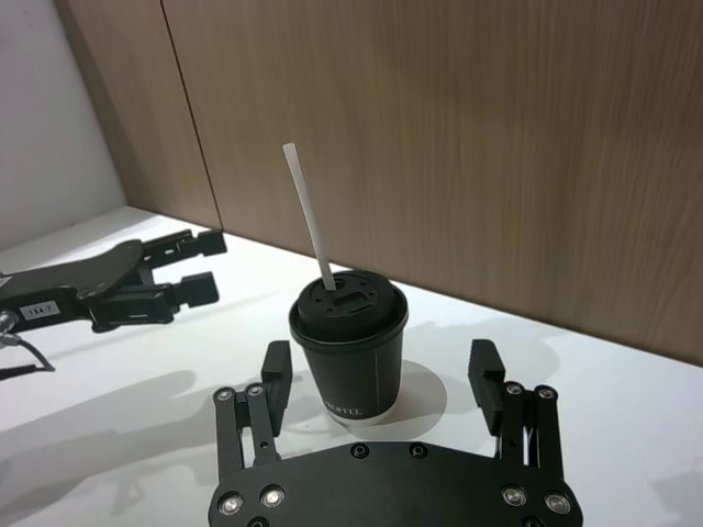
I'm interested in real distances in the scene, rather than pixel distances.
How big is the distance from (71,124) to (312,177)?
570 mm

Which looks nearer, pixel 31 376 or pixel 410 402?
pixel 410 402

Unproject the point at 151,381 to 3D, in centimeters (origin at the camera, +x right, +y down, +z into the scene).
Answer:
(-20.1, 11.7, 42.6)

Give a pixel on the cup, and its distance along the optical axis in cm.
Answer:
(348, 347), 29.1 cm

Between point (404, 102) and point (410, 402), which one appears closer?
point (410, 402)

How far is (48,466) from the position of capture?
1.151 feet

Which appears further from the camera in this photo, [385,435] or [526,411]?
[385,435]

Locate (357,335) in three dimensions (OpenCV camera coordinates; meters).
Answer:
(0.003, 0.049, 0.294)

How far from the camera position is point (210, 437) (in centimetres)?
35.7

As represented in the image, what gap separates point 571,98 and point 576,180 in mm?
67

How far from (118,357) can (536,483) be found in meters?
0.471

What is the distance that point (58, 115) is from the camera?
2.613 ft

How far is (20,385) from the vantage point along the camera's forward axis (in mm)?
443

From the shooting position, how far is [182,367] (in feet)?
1.449

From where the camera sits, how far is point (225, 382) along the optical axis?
414 millimetres

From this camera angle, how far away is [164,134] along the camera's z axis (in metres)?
0.722

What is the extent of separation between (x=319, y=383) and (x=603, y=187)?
0.278 metres

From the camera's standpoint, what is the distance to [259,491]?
11.1cm
